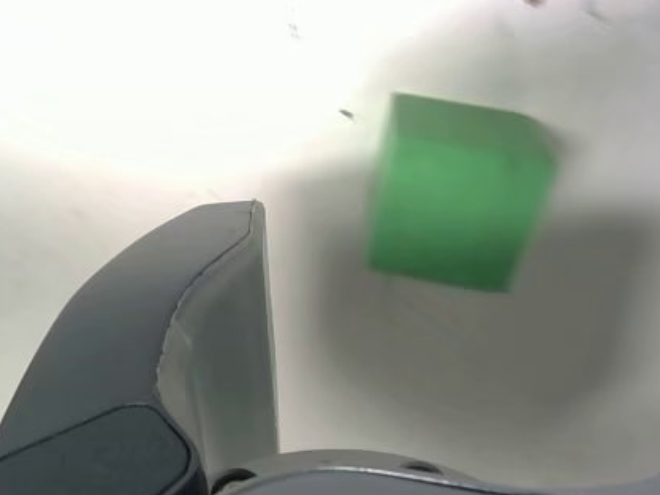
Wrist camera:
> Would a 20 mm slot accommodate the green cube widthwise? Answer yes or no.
no
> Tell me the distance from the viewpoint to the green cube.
The photo places the green cube at a depth of 155 mm.
